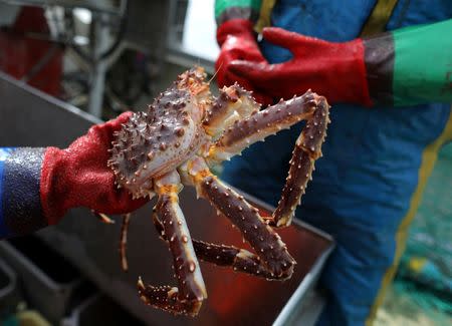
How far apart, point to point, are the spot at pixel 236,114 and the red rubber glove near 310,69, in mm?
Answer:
132 millimetres
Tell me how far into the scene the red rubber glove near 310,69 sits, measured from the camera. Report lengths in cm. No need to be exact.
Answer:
74 centimetres
